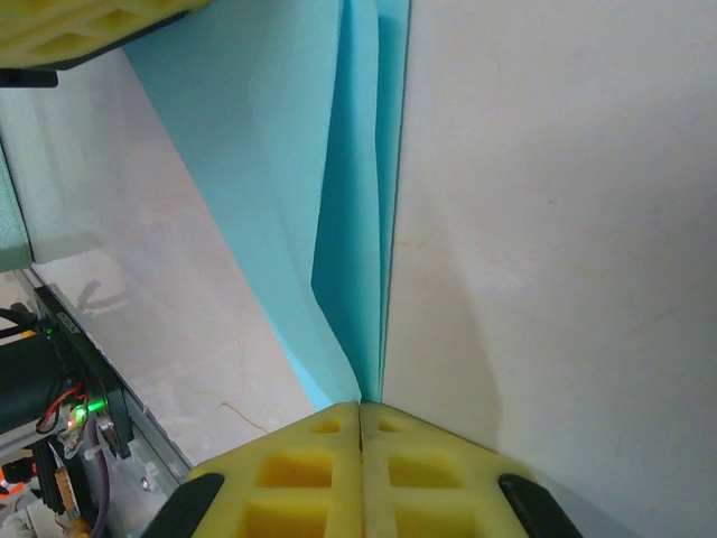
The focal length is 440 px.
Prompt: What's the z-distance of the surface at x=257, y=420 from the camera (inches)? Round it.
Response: 5 in

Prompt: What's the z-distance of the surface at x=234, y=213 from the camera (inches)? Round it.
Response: 4 in

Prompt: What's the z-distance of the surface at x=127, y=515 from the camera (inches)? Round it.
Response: 17 in

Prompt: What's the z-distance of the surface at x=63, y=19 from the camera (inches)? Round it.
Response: 3 in

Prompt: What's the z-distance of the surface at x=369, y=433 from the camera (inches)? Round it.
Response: 3 in

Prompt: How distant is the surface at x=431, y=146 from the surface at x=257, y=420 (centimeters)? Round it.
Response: 11 cm

